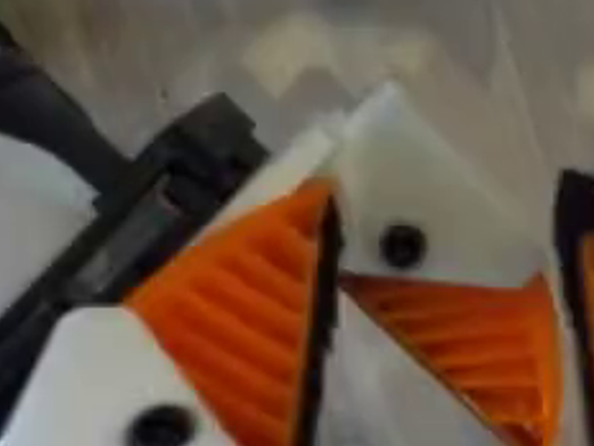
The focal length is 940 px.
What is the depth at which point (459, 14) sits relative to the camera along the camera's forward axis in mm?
368

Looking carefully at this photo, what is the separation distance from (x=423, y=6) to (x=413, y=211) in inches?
7.86

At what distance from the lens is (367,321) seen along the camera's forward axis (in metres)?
0.40

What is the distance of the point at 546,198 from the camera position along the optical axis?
0.37m

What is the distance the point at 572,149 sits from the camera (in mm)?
369

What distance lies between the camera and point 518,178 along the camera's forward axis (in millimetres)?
376

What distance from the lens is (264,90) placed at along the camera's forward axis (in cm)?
38.7

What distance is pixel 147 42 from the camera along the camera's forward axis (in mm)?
392

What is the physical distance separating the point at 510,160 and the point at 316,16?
98mm

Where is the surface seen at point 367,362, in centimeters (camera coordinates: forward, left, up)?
(40.0, -3.1, -5.9)

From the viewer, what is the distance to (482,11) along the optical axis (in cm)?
36.6

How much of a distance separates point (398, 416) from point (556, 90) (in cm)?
15.4

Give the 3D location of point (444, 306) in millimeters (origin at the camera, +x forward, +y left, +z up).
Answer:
(197, -31, -18)

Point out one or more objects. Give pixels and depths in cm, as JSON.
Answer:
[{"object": "white holder", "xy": [400, 203], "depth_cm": 19.0}]
